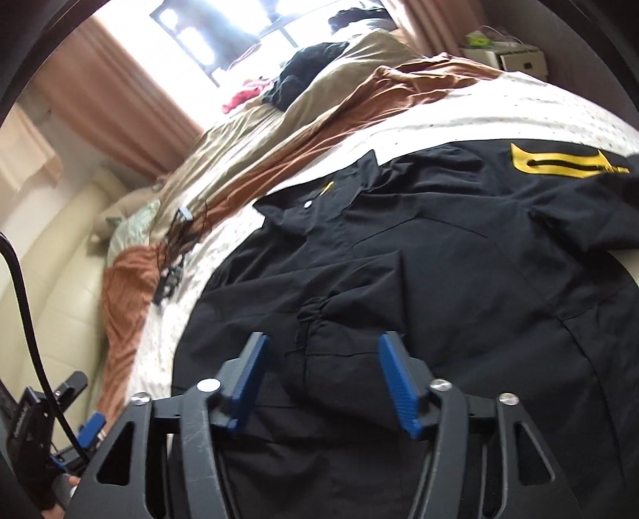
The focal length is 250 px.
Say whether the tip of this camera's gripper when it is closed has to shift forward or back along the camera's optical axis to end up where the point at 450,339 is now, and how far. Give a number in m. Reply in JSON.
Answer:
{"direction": "forward", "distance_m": 0.043}

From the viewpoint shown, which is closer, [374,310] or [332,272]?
[374,310]

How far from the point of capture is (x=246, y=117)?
973 millimetres

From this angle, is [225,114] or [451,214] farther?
[225,114]

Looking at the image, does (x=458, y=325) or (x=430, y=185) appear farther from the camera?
(x=430, y=185)

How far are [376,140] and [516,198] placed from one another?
33.5 cm

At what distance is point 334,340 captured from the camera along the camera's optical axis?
0.231 meters

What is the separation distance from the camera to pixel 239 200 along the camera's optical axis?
24.40 inches

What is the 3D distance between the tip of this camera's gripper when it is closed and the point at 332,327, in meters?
0.113

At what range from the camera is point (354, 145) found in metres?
0.479

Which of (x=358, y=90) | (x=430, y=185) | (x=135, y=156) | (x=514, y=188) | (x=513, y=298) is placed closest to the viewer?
(x=513, y=298)

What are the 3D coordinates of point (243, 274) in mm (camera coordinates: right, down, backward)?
(-130, 0, -397)

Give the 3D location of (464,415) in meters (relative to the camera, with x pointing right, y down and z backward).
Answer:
(0.043, 0.042, -0.057)

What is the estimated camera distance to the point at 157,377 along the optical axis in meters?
0.415

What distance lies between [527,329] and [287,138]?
68.4cm

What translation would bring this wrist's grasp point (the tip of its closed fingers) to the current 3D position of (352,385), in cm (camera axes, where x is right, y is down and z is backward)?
(2.4, 5.7, -6.6)

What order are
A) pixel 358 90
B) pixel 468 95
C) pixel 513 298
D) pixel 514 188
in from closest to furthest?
pixel 513 298
pixel 514 188
pixel 468 95
pixel 358 90

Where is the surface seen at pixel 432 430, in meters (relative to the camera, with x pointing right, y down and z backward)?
(0.034, 0.048, -0.060)

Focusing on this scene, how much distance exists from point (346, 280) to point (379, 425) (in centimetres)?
15.2

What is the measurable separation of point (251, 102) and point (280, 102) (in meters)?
0.465

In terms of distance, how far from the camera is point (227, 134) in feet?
3.242

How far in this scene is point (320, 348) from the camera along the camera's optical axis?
233 millimetres

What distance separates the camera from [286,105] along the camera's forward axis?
2.483ft

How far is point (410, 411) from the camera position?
69 millimetres

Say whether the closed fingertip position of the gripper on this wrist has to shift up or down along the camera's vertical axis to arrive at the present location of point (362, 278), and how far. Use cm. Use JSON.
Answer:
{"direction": "up", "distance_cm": 3.3}

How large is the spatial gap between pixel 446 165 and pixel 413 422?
0.332 metres

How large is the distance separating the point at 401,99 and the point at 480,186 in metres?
0.424
